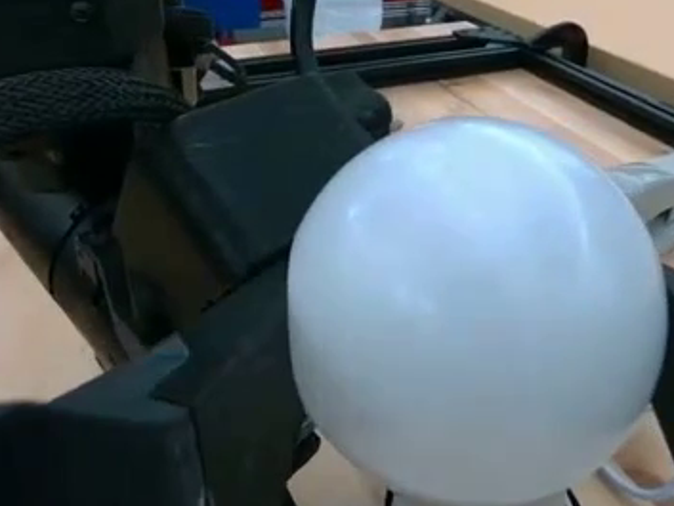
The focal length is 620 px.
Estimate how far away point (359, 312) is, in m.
0.078
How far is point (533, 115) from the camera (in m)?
0.504
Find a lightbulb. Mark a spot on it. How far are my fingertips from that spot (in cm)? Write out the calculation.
Where the fingertips would meet: at (473, 275), depth ≈ 10.9 cm
Lightbulb: at (476, 285), depth ≈ 7.6 cm
Forward = object depth − fingertip depth = 7.6 − 10.9 = -3.3 cm
Right of the fingertips ≈ -0.3 cm
Down from the fingertips ≈ -0.4 cm
Distance = √(forward² + right² + down²) = √((-3.3)² + (-0.3)² + (-0.4)²) = 3.3 cm
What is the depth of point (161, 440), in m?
0.051
